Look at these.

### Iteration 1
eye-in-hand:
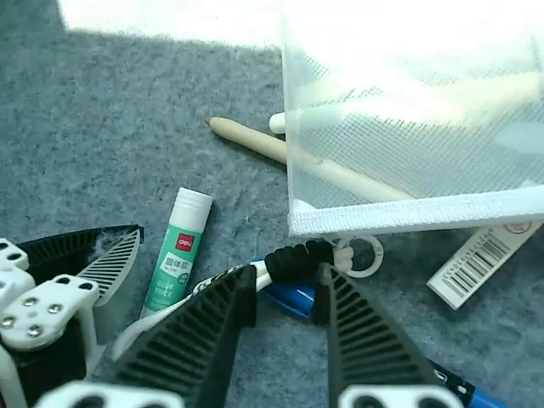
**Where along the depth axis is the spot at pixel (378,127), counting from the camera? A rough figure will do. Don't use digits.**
nineteen centimetres


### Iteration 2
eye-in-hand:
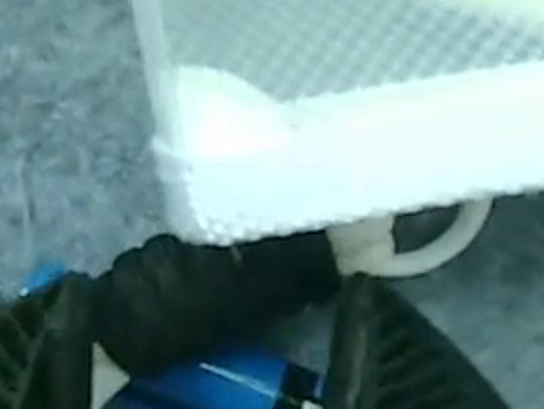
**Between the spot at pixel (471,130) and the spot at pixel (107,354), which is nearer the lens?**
the spot at pixel (471,130)

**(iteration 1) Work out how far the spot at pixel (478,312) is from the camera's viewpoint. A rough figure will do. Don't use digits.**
seventeen centimetres

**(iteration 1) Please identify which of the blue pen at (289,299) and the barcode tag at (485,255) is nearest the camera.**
the barcode tag


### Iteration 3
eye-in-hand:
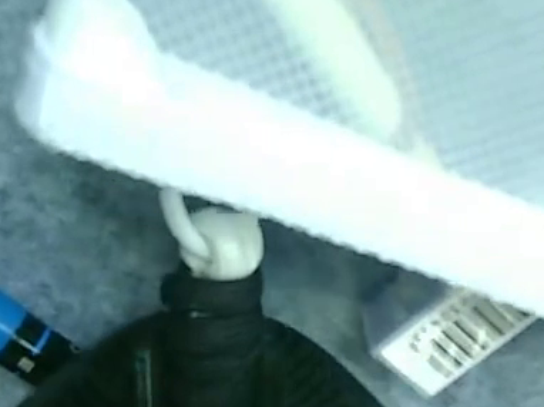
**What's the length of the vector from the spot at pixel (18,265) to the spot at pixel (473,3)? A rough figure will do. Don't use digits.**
nine centimetres

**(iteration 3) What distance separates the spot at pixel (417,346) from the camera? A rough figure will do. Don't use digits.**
eleven centimetres

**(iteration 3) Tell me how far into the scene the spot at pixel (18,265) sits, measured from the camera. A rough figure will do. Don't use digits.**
twelve centimetres


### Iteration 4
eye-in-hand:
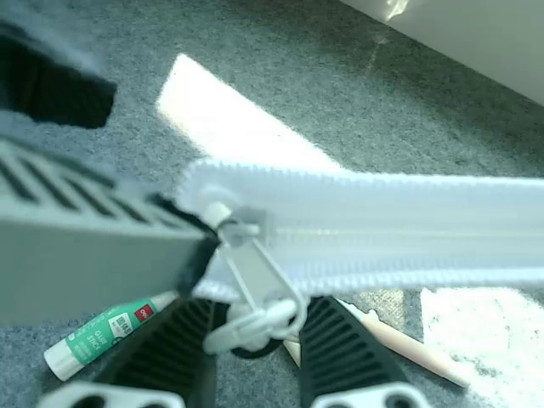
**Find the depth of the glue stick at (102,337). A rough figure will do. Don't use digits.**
twenty-one centimetres


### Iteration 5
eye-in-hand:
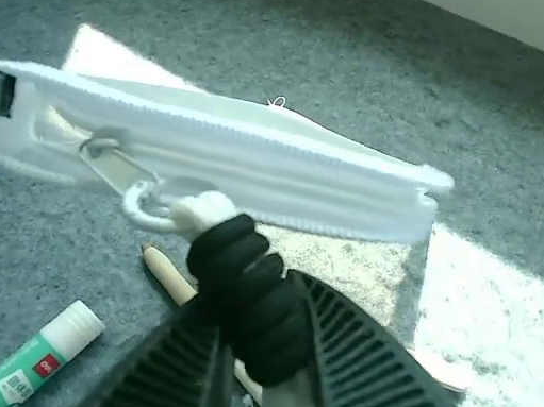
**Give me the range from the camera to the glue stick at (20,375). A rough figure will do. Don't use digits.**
twenty-two centimetres

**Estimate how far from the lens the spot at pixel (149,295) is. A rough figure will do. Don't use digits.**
twenty-six centimetres

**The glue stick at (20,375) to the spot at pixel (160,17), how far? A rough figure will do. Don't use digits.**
thirty centimetres

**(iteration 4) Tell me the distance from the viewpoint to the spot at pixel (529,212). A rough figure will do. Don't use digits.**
eleven centimetres

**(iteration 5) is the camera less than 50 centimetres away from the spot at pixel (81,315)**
yes

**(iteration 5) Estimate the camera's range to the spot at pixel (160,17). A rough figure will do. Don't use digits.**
forty-one centimetres

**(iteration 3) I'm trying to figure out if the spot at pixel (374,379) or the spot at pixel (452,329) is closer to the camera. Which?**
the spot at pixel (452,329)

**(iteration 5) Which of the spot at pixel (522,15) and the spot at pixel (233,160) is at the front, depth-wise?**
the spot at pixel (233,160)

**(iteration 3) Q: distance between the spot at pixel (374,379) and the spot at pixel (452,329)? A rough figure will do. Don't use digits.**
three centimetres

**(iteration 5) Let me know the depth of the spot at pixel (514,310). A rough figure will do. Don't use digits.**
twenty-six centimetres

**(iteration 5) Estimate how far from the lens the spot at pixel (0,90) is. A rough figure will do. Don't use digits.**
twelve centimetres

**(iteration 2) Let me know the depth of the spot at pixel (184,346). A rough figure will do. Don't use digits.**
thirteen centimetres

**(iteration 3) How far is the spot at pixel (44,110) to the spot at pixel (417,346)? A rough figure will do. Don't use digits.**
seven centimetres

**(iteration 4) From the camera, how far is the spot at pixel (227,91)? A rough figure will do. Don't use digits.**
thirty-seven centimetres

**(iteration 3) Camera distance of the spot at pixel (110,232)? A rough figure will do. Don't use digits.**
twelve centimetres

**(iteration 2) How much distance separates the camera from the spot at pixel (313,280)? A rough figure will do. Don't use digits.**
thirteen centimetres

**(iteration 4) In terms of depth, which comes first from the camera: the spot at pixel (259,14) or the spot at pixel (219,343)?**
the spot at pixel (219,343)

